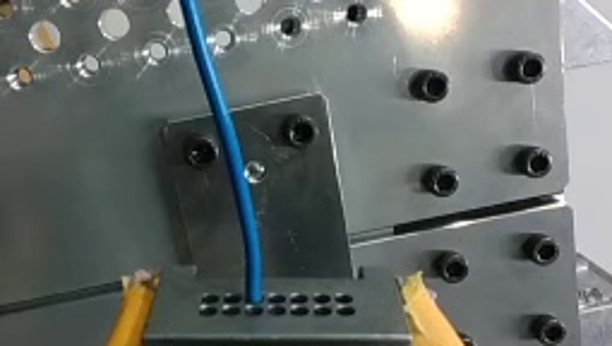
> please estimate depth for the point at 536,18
It's roughly 22.6cm from the lens.
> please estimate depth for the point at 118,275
It's roughly 22.5cm from the lens.
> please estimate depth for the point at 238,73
It's roughly 21.6cm from the lens.
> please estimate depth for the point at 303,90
It's roughly 22.0cm from the lens.
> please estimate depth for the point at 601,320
It's roughly 27.3cm from the lens.
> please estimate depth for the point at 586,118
It's roughly 27.9cm from the lens.
